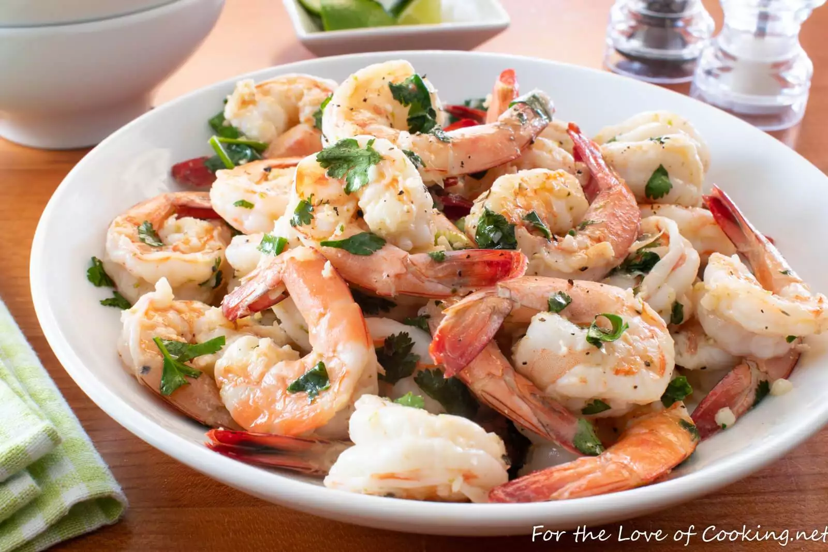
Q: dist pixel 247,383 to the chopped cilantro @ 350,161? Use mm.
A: 73
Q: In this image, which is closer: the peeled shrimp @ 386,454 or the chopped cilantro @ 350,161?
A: peeled shrimp
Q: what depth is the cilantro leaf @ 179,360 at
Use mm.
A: 360
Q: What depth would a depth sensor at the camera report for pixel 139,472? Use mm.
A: 375
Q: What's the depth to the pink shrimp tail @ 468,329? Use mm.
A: 332
